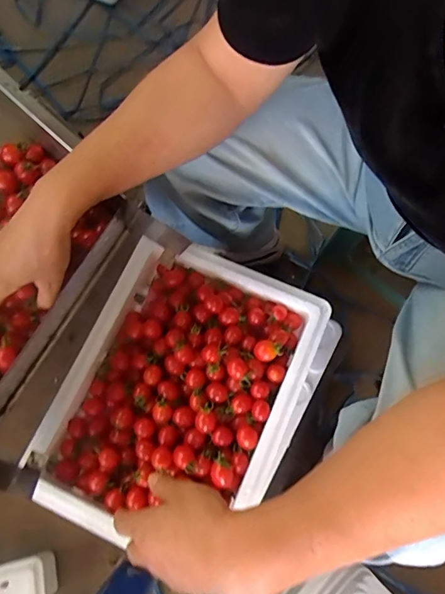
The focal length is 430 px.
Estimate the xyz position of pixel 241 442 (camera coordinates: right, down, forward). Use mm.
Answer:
(21, 168, 495)

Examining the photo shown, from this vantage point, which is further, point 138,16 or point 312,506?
point 138,16

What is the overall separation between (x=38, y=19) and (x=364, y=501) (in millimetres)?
1294

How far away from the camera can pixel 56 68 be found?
103.7 cm

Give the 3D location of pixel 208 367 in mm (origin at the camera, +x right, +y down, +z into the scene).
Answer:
(-16, 84, 513)

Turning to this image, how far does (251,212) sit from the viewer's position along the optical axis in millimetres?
590

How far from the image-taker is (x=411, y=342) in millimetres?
451

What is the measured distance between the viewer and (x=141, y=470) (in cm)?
48.7

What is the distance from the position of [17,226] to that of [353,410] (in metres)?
0.408

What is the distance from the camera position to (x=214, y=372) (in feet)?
1.677

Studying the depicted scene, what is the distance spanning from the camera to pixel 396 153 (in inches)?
11.68

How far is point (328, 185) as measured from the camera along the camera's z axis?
0.520 m

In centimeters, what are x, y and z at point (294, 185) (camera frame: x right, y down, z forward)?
(8.6, -13.4, 51.4)

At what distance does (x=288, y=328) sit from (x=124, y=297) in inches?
8.38

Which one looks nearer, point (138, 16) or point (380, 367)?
point (380, 367)

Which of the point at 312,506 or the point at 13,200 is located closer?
the point at 312,506

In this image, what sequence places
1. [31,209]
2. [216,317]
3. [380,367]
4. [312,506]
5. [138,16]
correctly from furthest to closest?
[138,16] > [380,367] > [216,317] > [31,209] > [312,506]

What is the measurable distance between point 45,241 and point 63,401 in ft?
0.683

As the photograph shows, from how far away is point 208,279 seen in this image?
1.893 ft

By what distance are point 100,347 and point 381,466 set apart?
35.3cm

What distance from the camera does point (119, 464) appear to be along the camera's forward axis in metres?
0.507

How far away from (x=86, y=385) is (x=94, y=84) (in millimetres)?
808

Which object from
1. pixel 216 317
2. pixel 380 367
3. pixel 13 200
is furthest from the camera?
pixel 380 367
